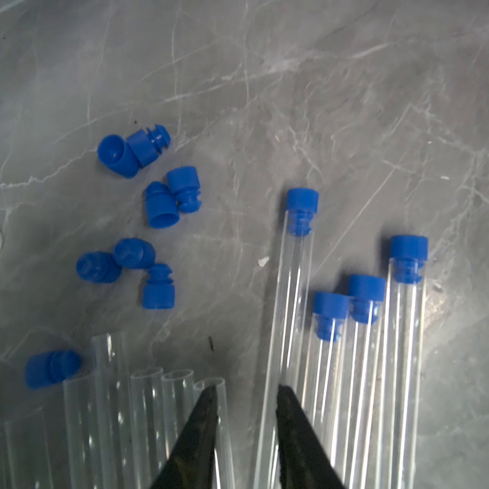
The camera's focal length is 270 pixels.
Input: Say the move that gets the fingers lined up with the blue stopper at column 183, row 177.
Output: 0.034 m left / 0.055 m up
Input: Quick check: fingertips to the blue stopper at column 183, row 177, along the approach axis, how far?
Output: 0.074 m
